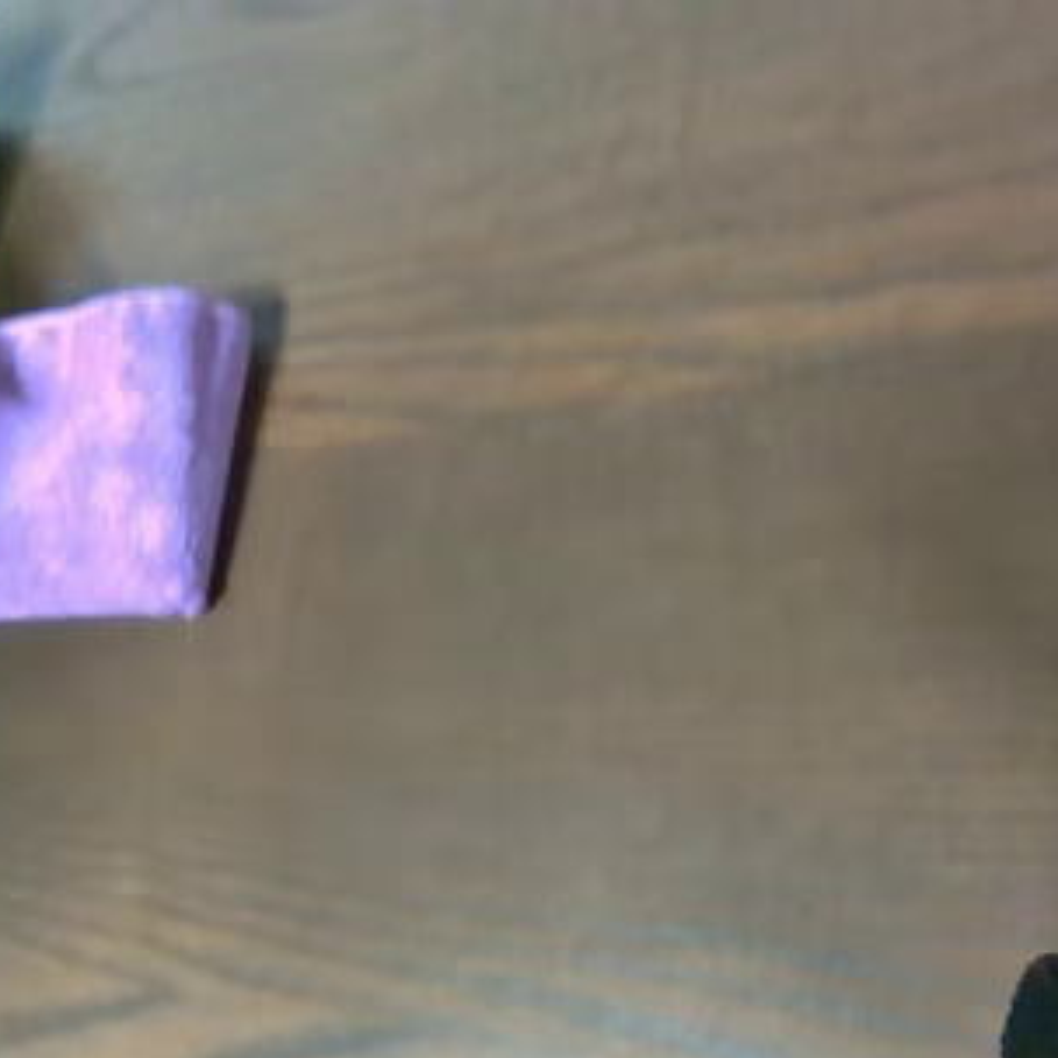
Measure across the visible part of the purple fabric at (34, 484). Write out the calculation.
Physical size: about 11.1 cm
Edges: (24, 315), (42, 615)
Apparent size = sqrt((42 - 24)^2 + (615 - 315)^2) = 301 px
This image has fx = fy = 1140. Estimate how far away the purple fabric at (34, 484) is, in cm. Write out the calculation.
Depth = focal length * physical size / apparent size = 1140 * 11.1 / 301 = 42.0 cm
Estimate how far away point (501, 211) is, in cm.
38.0
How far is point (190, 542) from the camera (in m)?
0.37
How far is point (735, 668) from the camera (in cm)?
28.1
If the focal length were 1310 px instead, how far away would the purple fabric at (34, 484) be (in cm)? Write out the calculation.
Depth = focal length * physical size / apparent size = 1310 * 11.1 / 301 = 48.3 cm
